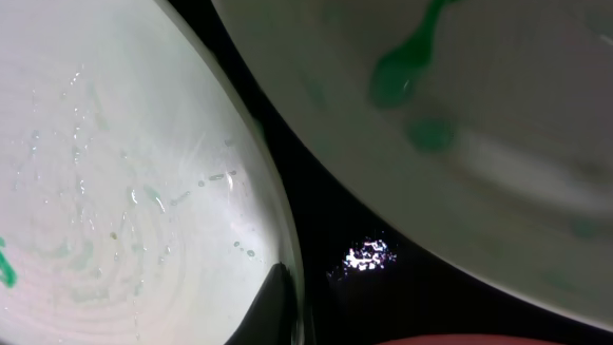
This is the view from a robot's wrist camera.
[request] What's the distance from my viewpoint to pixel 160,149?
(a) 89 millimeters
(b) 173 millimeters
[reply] (a)
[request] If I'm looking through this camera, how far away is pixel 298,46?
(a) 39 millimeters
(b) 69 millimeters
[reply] (b)
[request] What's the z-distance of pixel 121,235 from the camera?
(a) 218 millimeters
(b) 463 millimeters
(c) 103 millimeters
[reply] (c)
